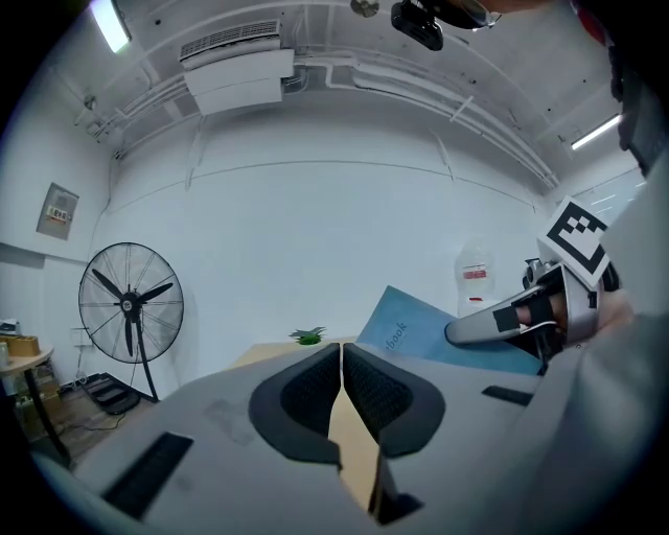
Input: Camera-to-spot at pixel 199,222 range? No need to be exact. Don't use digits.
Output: ninety-seven centimetres
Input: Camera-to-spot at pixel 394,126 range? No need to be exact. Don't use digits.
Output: one hundred thirty-four centimetres
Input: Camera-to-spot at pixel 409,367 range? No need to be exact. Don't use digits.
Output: seven centimetres
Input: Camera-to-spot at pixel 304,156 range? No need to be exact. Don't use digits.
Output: one hundred fifteen centimetres
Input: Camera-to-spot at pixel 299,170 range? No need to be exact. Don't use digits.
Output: one hundred twelve centimetres
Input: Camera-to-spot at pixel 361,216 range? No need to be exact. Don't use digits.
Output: one hundred twelve centimetres
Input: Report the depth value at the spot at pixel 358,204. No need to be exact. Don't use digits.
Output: one hundred fourteen centimetres
